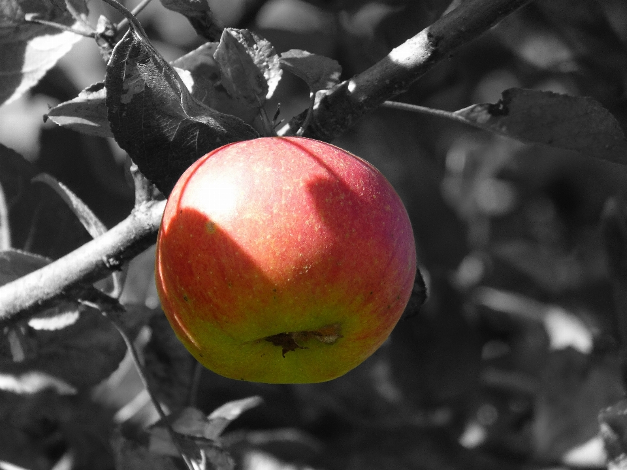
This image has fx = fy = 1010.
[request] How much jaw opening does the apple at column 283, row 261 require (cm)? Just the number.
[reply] 7
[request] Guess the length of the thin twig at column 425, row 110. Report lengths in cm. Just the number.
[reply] 3
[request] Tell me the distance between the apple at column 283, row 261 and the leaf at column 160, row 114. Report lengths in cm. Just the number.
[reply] 7
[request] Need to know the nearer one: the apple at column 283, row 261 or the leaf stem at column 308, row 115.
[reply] apple
